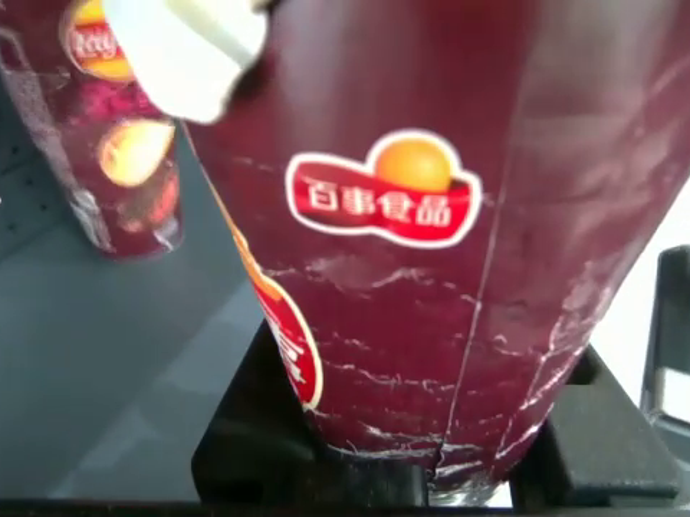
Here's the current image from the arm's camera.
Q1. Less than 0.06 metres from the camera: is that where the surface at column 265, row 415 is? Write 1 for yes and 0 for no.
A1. 0

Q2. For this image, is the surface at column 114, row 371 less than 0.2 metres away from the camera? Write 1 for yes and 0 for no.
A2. 0

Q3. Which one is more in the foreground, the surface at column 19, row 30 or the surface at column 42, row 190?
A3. the surface at column 19, row 30

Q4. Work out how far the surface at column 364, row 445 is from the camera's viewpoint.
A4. around 0.070 metres

